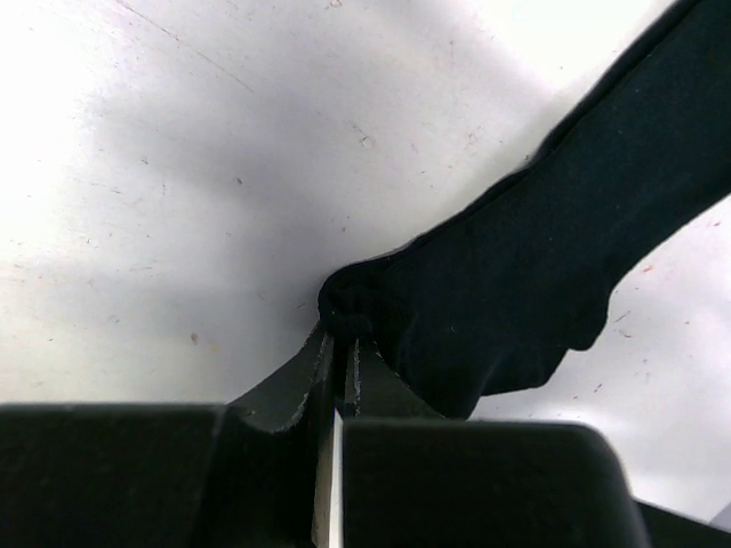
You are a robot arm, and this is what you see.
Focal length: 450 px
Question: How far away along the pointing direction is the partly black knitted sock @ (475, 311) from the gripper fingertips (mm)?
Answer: Roughly 19 mm.

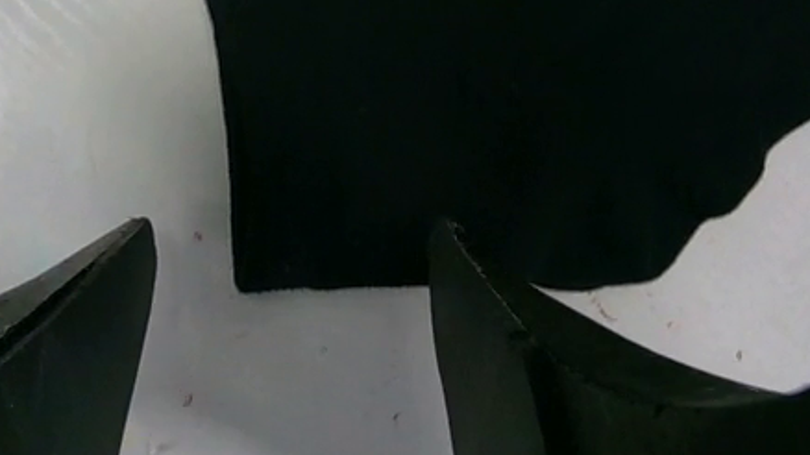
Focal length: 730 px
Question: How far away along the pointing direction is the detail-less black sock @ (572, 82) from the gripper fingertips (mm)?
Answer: Roughly 52 mm.

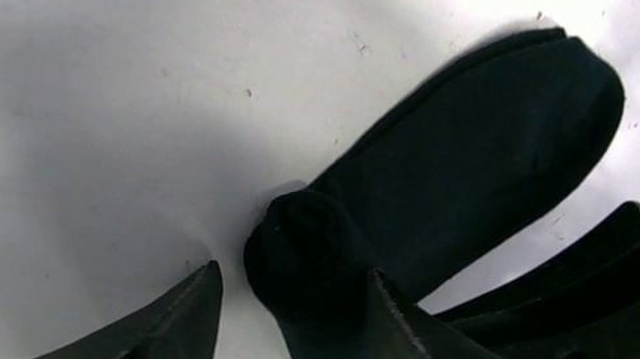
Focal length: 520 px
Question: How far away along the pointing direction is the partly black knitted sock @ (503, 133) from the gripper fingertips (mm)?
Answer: Roughly 58 mm.

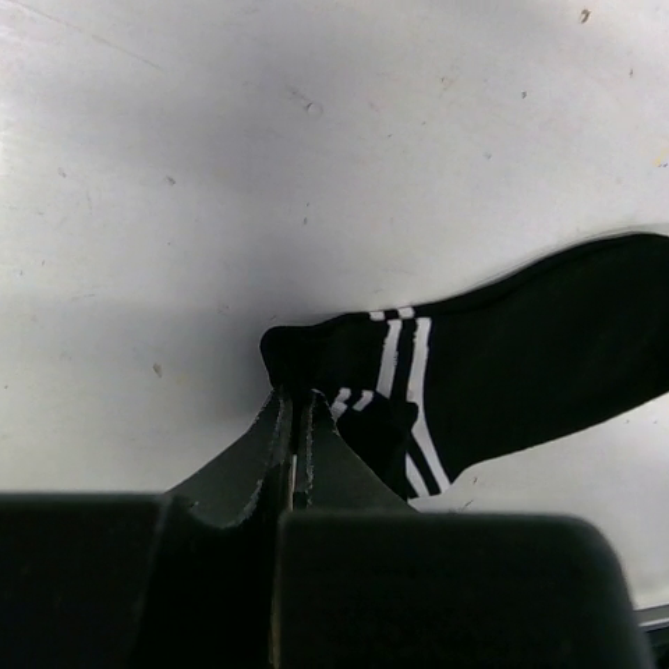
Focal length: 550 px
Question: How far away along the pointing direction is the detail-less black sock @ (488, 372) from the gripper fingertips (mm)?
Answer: Roughly 30 mm.

